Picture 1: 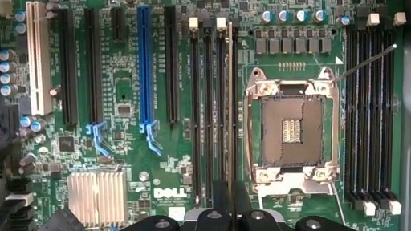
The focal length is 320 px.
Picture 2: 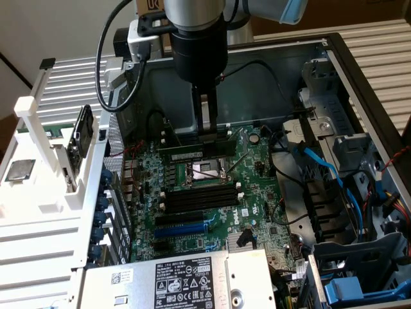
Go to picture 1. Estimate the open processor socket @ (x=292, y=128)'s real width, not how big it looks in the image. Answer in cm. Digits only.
7.7
